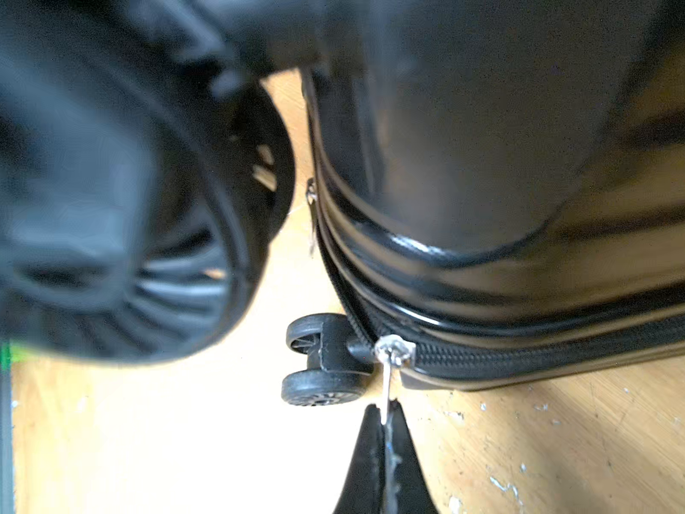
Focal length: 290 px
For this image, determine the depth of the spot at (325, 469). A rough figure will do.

From the lens, the spot at (325, 469) is about 180 mm away.

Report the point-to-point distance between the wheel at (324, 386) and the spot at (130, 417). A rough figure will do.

Measured point to point, the wheel at (324, 386) and the spot at (130, 417) are 179 mm apart.

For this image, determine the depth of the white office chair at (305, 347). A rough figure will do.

No white office chair in view, so I can't say.

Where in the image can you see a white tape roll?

I can't see the white tape roll here.

